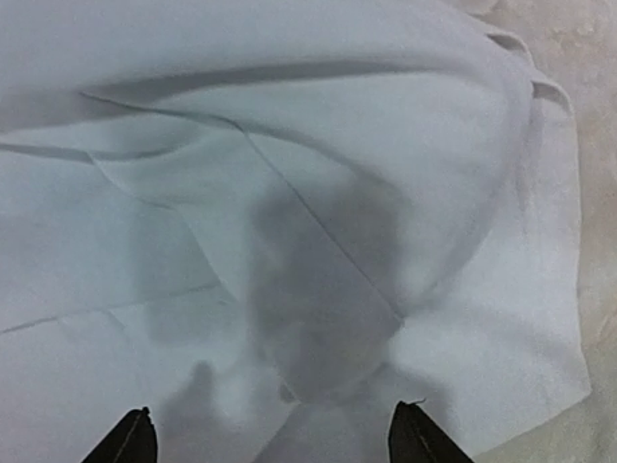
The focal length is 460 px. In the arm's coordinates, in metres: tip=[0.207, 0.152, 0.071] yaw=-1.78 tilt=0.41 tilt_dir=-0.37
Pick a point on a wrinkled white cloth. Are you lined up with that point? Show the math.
Wrinkled white cloth: at (183, 168)
Spot straight below the gripper: (259, 343)
Error right in the image ≈ -0.023 m
Error up in the image ≈ 0.062 m
Image right, in the arm's axes = (cos(yaw), sin(yaw)) = (cos(-1.78), sin(-1.78)) = (-0.208, -0.978)
Image up, in the arm's axes = (-sin(yaw), cos(yaw)) = (0.978, -0.208)
Move = error right × image right + error up × image up = -0.023 × (-0.208, -0.978) + 0.062 × (0.978, -0.208) = (0.065, 0.010) m
Target = tip + move = (0.207, 0.152) + (0.065, 0.010) = (0.272, 0.162) m
Distance to move = √(0.065² + 0.010²) = 0.066 m
Lined up (within 0.02 m)? 0.066 ≥ 0.02, so no
